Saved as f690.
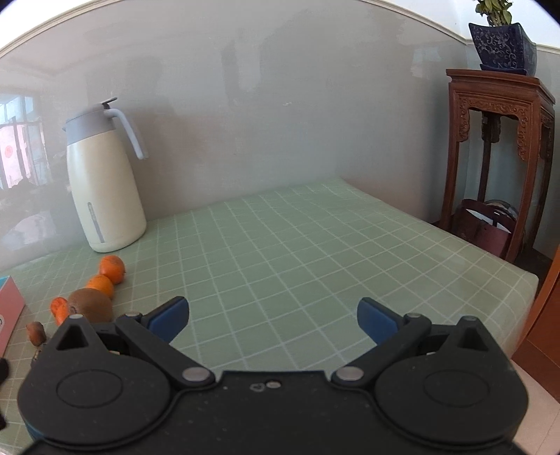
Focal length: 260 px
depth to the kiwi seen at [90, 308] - 21.5 cm
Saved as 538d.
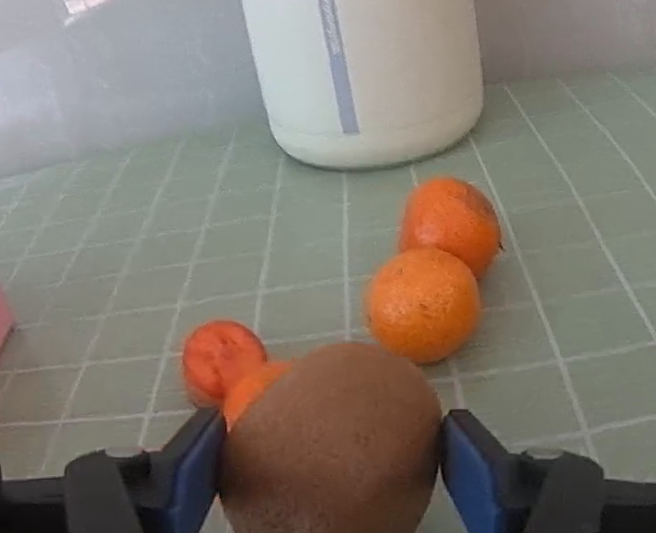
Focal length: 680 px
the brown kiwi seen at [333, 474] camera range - 11.4 cm
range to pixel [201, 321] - 28.3 cm
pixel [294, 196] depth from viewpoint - 36.1 cm
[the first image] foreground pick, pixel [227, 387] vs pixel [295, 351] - pixel [227, 387]
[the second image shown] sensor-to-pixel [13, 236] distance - 38.8 cm
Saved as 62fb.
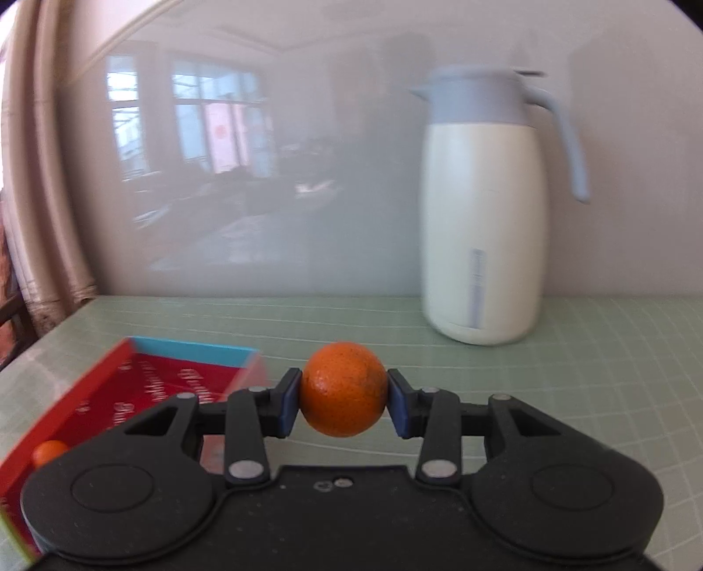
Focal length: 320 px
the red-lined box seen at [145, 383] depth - 30.1 cm
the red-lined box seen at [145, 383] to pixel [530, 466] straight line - 36.1 cm
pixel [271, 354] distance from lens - 33.9 cm
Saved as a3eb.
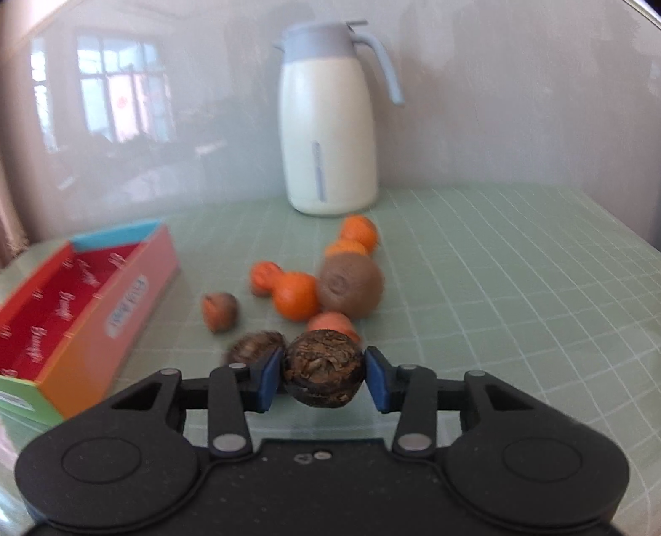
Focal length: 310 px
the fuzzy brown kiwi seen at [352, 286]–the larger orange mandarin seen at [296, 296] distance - 4.7 cm
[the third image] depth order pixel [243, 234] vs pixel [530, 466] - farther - pixel [243, 234]
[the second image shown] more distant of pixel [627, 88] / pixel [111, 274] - pixel [627, 88]
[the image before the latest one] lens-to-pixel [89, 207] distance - 54.7 cm
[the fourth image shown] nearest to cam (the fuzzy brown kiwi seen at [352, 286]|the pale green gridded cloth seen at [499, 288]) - the fuzzy brown kiwi
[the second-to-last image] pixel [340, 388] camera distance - 10.8 cm
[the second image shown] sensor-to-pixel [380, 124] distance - 35.0 cm
